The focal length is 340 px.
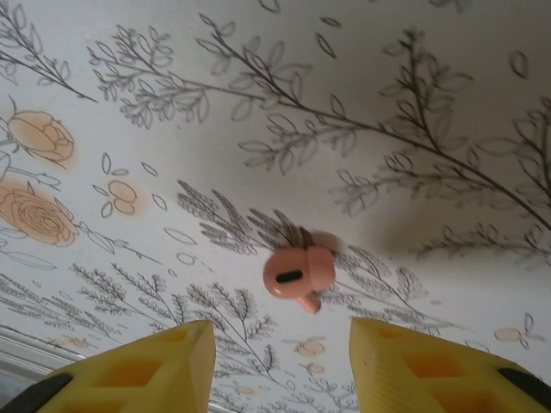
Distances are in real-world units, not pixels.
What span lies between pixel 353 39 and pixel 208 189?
55 millimetres

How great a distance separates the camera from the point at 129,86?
81mm

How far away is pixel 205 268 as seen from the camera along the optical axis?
122mm

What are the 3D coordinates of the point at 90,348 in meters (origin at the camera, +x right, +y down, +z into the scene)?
(-0.105, 0.080, 0.187)

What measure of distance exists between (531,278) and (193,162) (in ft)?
0.34

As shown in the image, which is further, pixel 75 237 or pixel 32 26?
pixel 75 237

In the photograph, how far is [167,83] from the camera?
0.08 metres

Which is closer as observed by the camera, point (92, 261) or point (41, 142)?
point (41, 142)

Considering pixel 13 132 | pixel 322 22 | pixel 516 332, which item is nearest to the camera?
pixel 322 22

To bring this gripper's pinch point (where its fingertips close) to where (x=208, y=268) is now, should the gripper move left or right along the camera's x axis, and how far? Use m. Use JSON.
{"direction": "left", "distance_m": 0.026}

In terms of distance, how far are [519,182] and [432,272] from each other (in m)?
0.04

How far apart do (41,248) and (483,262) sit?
158mm

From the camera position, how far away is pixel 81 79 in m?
0.08

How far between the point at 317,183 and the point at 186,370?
0.177ft

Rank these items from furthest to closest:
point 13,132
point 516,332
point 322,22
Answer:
1. point 516,332
2. point 13,132
3. point 322,22

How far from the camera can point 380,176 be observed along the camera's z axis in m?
0.09

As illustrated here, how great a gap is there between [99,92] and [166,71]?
2.0cm

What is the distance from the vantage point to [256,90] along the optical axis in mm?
76

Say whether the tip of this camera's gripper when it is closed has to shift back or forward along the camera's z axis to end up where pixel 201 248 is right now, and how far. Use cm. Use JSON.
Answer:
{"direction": "forward", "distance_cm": 2.2}

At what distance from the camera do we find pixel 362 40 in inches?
2.61

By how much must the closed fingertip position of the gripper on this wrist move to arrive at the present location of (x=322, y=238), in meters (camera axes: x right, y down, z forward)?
(0.012, -0.026, 0.010)

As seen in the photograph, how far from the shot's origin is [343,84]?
0.07 m

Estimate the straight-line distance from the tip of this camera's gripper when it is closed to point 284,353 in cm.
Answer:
6.8

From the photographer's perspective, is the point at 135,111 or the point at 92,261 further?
the point at 92,261

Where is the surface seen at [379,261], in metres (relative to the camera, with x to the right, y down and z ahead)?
(0.032, 0.017, 0.105)

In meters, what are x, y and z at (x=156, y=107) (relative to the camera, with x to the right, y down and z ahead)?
(-0.030, -0.025, 0.083)

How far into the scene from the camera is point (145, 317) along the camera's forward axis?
154 mm
